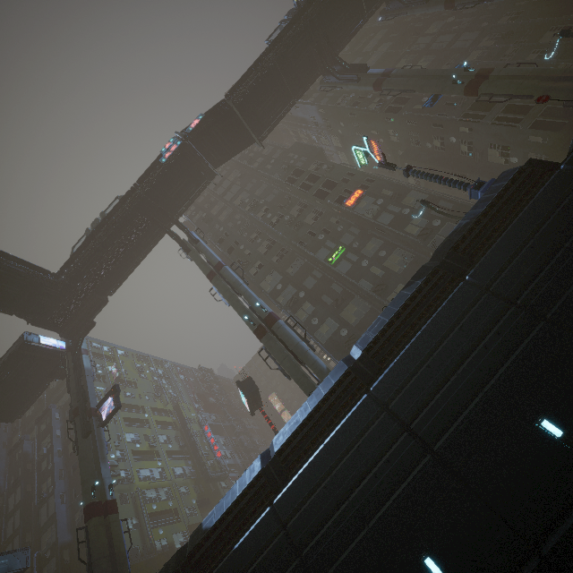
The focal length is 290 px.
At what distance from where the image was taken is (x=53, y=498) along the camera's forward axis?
3288 centimetres

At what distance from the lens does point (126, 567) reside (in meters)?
18.9

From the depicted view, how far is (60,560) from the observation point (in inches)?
1119

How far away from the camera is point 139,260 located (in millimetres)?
33844

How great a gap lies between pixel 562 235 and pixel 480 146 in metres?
22.5

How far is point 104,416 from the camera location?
85.0ft

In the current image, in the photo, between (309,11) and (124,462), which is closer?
(309,11)

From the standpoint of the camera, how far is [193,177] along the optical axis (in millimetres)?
32000

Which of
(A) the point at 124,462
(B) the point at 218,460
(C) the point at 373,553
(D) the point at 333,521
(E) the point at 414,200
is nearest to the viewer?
(C) the point at 373,553

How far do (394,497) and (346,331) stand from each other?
14.5 m

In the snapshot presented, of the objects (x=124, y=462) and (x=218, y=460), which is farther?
(x=218, y=460)

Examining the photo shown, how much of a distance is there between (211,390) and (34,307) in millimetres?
46197

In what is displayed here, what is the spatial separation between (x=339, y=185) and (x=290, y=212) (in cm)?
731

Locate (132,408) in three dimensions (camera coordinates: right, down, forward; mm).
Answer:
(-26462, 21062, 49375)

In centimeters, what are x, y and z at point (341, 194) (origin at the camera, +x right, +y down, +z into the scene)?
(598, -997, 3114)

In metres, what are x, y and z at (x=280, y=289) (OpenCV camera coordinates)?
(-0.60, 0.32, 29.42)

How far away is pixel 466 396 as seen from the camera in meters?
9.89

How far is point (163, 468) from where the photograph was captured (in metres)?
42.6

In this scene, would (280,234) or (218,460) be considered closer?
(280,234)

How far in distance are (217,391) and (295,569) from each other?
2484 inches

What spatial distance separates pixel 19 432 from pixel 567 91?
73.7 meters

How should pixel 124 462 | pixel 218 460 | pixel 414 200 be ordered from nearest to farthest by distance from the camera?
pixel 414 200
pixel 124 462
pixel 218 460

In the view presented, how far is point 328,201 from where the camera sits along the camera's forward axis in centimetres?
3116
